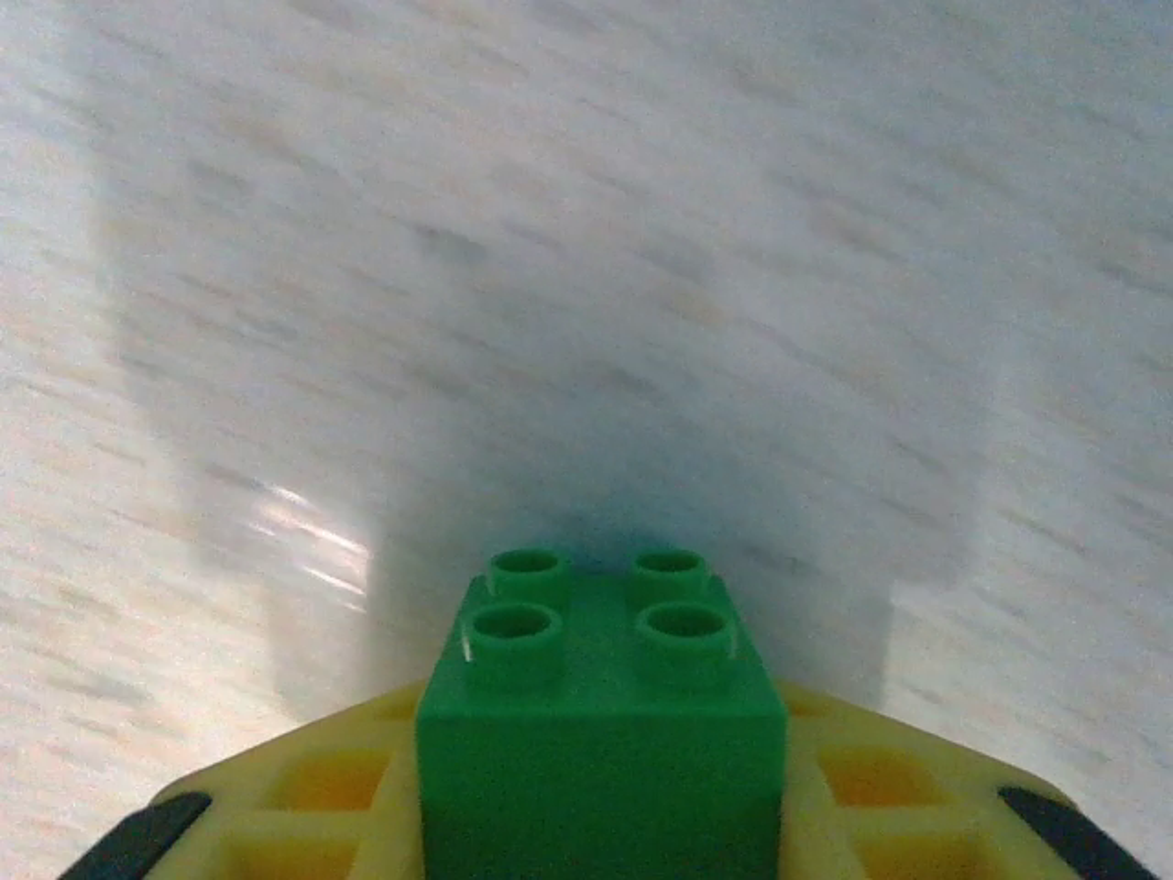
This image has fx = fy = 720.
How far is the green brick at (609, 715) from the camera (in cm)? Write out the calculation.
Physical size ≈ 3.1 cm
Opposite edges: (418, 715), (785, 715)
Size in the image = 785 - 418 = 367 px
Depth = focal length · physical size / size in the image = 720 · 3.1 / 367 = 6.1 cm
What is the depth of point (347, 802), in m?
0.067
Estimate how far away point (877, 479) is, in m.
0.091
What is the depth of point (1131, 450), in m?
0.091
